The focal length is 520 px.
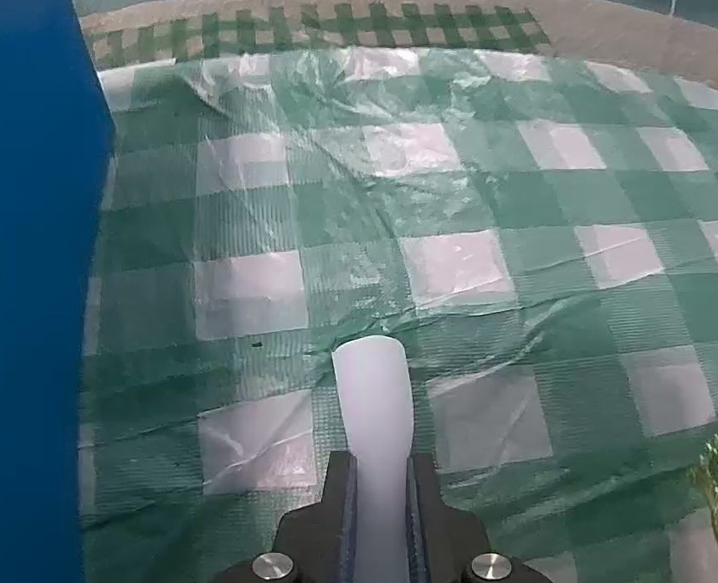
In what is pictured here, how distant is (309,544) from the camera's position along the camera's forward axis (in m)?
0.084

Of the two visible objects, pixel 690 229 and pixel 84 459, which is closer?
pixel 84 459

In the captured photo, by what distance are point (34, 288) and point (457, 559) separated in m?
0.119

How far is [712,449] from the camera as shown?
11.9 centimetres

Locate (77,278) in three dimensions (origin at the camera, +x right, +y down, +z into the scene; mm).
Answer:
(-91, -6, 148)

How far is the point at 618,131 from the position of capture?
0.710 feet

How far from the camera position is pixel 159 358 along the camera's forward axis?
0.149 metres

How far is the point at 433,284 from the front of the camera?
16.7 cm

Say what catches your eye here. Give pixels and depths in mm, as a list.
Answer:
- green checked tablecloth (546, 239): 180 mm
- white foam cylinder (375, 406): 128 mm

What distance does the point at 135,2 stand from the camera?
30.05 inches

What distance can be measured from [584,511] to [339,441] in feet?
0.249

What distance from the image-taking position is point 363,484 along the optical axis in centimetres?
11.9

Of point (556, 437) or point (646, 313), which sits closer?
point (556, 437)

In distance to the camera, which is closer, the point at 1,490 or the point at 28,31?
the point at 1,490

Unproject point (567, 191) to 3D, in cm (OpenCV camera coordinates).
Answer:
(8.4, -4.1, 19.3)

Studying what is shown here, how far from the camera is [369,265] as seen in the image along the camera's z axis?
0.169m

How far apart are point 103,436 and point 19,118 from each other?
9.4cm

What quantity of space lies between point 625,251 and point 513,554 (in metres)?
0.121
